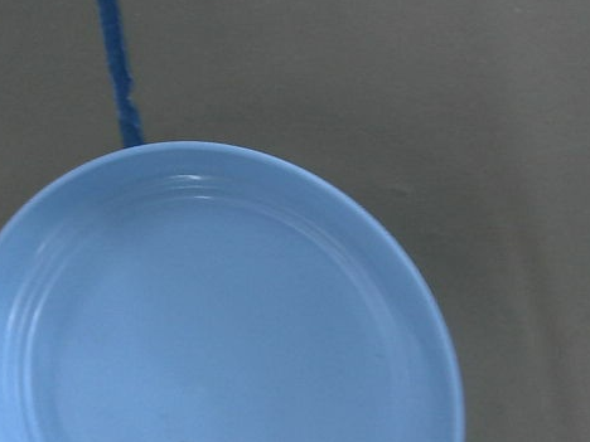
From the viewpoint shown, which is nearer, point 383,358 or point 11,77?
point 383,358

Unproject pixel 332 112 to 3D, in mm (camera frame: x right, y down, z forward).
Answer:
(15, -44, 237)

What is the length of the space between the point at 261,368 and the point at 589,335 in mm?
127

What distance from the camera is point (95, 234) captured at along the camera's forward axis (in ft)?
0.79

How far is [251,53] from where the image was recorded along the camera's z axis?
0.792 feet

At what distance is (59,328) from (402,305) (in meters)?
0.14

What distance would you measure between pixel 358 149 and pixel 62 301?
0.463 feet

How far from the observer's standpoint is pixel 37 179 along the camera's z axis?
9.99 inches

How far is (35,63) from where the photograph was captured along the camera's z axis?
0.830 ft

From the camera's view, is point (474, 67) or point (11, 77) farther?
point (11, 77)

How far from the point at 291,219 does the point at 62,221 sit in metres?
0.09

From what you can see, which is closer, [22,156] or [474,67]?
[474,67]

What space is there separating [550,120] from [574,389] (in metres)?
0.10

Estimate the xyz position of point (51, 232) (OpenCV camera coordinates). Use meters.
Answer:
(-0.100, 0.005, 0.234)

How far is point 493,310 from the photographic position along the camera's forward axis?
22.9 centimetres

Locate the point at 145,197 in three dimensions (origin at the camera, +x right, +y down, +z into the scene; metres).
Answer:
(-0.061, -0.010, 0.236)

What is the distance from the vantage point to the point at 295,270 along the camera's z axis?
9.23 inches

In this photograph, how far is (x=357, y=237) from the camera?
218 mm

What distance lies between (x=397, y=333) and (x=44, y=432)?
157 mm

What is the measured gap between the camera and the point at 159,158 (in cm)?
22.2

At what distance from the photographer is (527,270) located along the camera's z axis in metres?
0.23
